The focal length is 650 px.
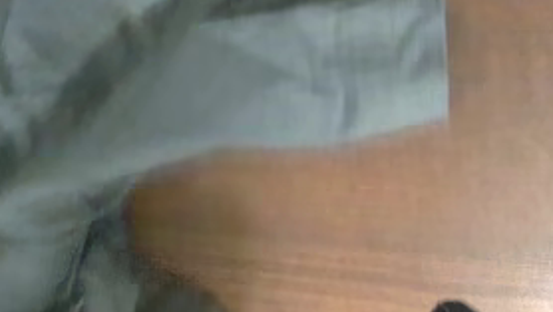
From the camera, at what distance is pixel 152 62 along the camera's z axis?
34.5 cm

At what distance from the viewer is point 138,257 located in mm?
397

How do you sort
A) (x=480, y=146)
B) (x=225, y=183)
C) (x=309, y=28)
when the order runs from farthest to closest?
(x=225, y=183) → (x=480, y=146) → (x=309, y=28)

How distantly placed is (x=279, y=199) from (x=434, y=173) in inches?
3.49

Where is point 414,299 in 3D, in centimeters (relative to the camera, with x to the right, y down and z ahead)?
(7.7, 8.0, 37.3)

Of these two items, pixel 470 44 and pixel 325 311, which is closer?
pixel 470 44

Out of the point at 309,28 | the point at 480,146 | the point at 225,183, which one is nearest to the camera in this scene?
the point at 309,28

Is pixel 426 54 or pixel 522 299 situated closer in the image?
pixel 426 54

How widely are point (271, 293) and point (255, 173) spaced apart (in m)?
0.072

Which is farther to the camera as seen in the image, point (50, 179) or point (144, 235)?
point (144, 235)

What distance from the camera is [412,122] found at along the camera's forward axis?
0.338 metres

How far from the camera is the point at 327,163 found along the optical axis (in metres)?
0.370

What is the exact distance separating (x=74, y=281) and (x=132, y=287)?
32mm

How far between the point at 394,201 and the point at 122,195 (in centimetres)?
15.3

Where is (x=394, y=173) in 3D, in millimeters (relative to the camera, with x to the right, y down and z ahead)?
(65, 9, 363)

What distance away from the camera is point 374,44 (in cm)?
32.9

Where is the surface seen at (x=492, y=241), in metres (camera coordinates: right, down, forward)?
(0.117, 0.046, 0.359)

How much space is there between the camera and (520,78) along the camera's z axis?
342mm

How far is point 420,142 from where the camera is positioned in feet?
1.171

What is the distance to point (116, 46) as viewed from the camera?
370 mm

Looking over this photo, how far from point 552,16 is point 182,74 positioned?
195 mm

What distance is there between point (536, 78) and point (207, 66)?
17.2cm

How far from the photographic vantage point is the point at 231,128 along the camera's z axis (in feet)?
1.109
